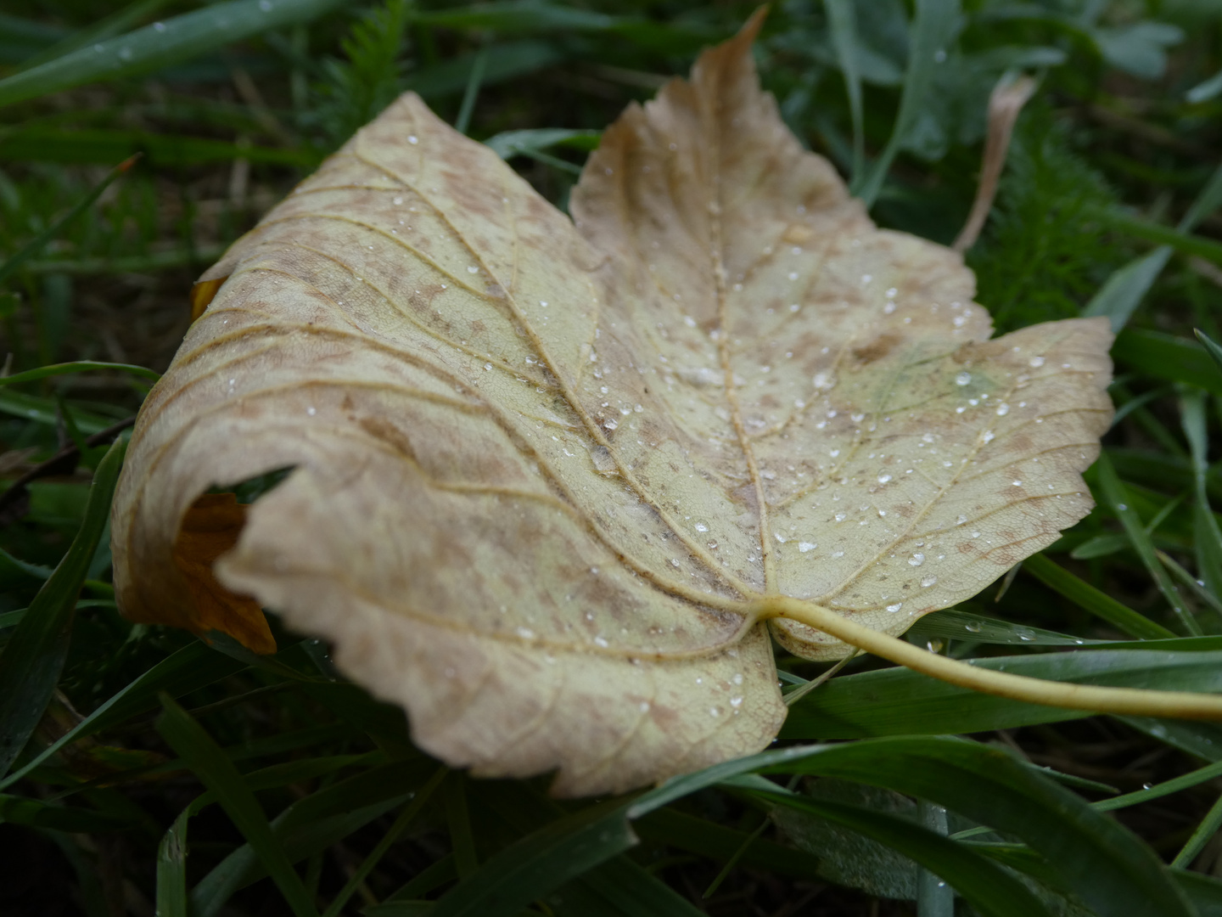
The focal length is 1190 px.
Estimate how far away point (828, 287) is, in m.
0.156
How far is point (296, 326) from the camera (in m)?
0.113
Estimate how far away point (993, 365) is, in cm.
14.3
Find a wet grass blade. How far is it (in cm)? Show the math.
Position in the image: (1141, 541)
Endpoints: (1100, 455), (1193, 633)
Size in the image = √((1193 - 1100)² + (633 - 455)²) = 201 px
Real size ≈ 2.5 cm
Depth = focal length · real size / size in the image = 1190 · 2.5 / 201 = 14.8 cm
